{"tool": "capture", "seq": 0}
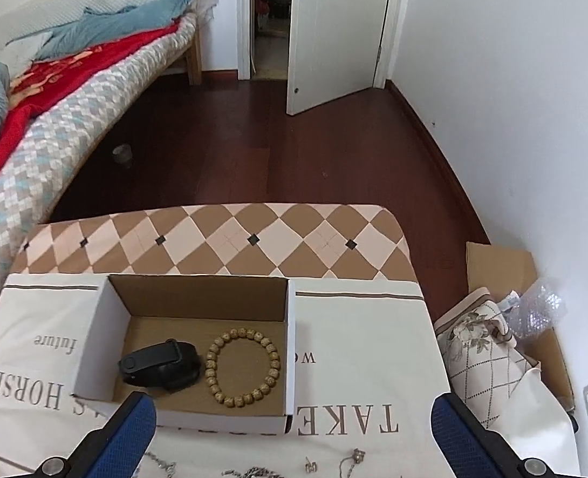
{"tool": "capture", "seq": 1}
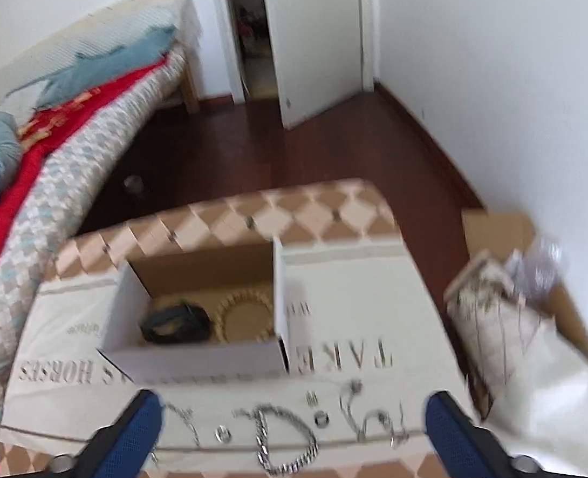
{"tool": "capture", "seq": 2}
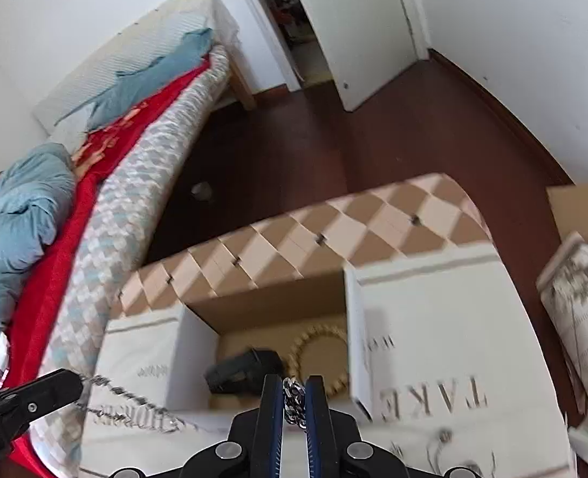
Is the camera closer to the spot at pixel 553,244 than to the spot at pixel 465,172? Yes
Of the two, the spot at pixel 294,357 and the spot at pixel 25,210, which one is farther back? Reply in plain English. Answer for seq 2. The spot at pixel 25,210 is further away.
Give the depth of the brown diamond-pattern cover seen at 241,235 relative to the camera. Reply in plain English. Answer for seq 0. 411mm.
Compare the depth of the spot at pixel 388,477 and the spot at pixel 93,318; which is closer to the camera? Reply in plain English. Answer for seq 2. The spot at pixel 388,477 is closer to the camera.
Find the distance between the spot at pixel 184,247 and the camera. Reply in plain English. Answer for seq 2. It's roughly 1318mm from the lens.
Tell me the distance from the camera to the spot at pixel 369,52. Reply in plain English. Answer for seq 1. Roughly 1901mm from the viewpoint.
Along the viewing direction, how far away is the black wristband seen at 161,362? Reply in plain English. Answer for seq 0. Somewhere near 244mm.
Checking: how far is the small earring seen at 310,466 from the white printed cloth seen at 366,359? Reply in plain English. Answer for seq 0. That's roughly 119mm.
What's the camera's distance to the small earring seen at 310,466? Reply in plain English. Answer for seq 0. It's about 233mm away.
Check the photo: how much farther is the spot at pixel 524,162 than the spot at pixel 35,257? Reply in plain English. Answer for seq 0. Depth difference is 419mm.
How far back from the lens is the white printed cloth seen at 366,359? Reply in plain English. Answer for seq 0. Roughly 308mm from the viewpoint.
